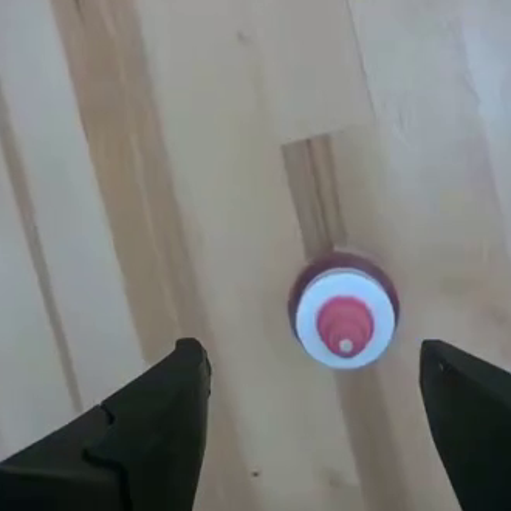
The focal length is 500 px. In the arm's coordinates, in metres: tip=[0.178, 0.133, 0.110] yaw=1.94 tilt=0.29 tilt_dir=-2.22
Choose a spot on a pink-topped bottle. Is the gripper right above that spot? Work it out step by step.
Pink-topped bottle: pixel (347, 319)
Spot straight below the gripper: (322, 328)
Offset right in the picture ≈ 0.006 m
Offset up in the picture ≈ 0.002 m
Picture right, in the arm's axes = (cos(yaw), sin(yaw)) = (cos(1.94), sin(1.94)) = (-0.361, 0.933)
Picture up, in the arm's axes = (-sin(yaw), cos(yaw)) = (-0.933, -0.361)
Move = offset right × picture right + offset up × picture up = 0.006 × (-0.361, 0.933) + 0.002 × (-0.933, -0.361) = (-0.004, 0.005) m
Target = tip + move = (0.178, 0.133) + (-0.004, 0.005) = (0.174, 0.138) m
Length of the move = √((-0.004)² + 0.005²) = 0.006 m
Lined up (within 0.02 m)? 0.006 < 0.02, so yes
